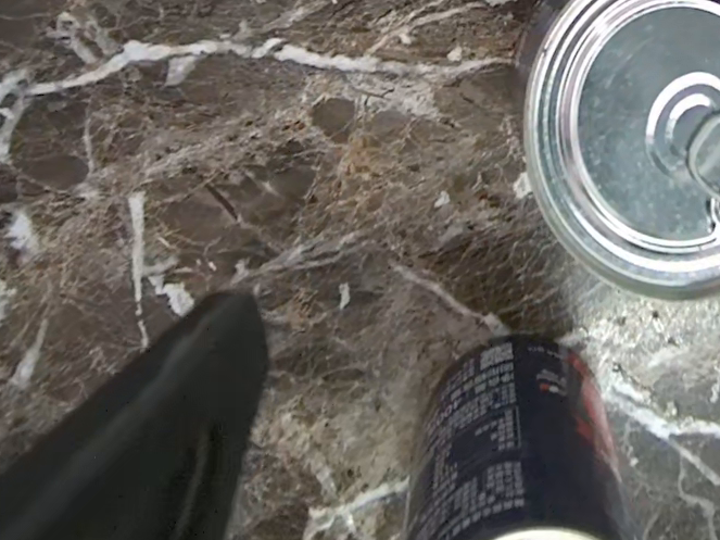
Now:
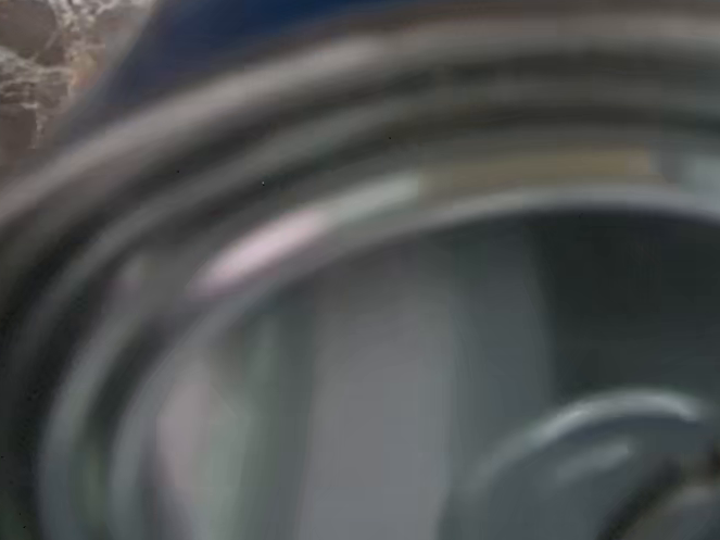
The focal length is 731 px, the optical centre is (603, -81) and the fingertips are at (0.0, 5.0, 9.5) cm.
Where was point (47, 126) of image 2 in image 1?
[319, 184]
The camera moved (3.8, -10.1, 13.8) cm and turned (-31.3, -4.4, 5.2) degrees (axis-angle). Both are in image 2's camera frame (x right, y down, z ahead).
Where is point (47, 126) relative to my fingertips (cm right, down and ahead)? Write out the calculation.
In image 1: (319, 184)
Lens distortion: small
With the camera's turn undone = (319, 184) rotated by (31.3, 4.4, -5.2) degrees = (400, -209)
Disparity in x = 400 - 47 = 353 px
Pixels from centre = 400 - 603 = -203 px
Depth = (focal length * move right - pixels from centre * move ahead) / disparity = (731 * 3.8 - (-203) * 13.8) / 353 = (2777.8 - (-2801.4)) / 353 = 5579.2 / 353 = 15.8 cm
Right of the camera ≈ -12.0 cm
Down from the camera ≈ 4.2 cm
Offset = (right, down, depth) - fingertips = (-12.0, 4.2, 15.8) - (0.0, 5.0, 9.5) = (-12.0, -0.8, 6.3) cm
Would the fingertips close on that exact spot? no
